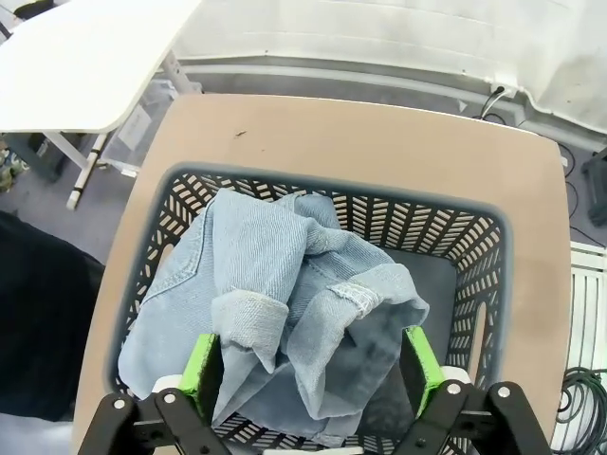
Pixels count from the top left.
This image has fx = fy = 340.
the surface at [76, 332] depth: 48.0 centimetres
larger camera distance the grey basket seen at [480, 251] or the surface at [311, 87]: The surface at [311, 87]
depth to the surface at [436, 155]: 40.3 centimetres
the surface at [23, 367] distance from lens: 34.9 centimetres
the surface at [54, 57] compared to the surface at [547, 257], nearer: The surface at [547, 257]
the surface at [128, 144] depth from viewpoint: 157.4 centimetres
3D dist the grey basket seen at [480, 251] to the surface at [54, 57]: 107.1 centimetres
